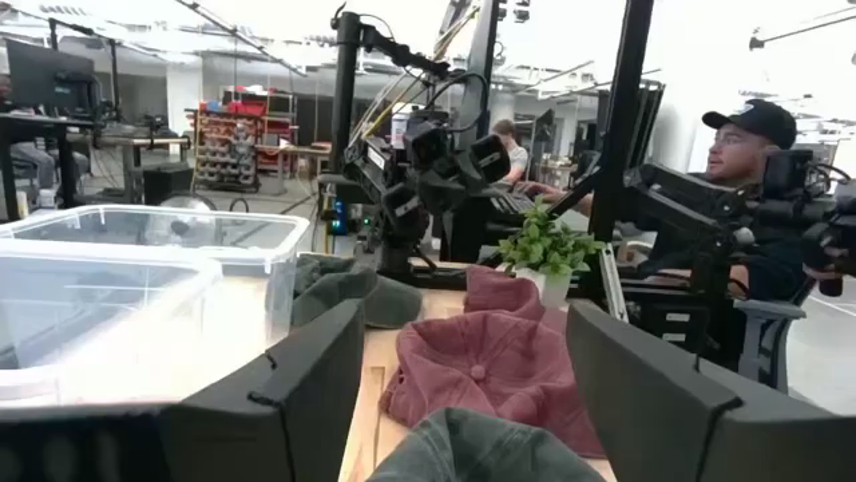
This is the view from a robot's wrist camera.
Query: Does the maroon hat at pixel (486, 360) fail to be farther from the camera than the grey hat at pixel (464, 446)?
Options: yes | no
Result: no
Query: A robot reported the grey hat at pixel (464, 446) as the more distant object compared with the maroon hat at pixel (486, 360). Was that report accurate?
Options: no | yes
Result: no
